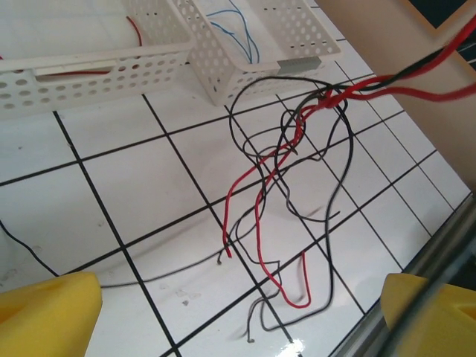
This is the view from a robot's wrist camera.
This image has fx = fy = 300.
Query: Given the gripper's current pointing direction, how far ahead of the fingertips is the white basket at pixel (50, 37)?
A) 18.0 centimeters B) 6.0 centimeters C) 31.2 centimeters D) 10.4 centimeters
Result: C
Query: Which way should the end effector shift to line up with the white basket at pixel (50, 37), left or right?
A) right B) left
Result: B
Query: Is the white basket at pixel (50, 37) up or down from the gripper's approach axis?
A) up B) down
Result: A
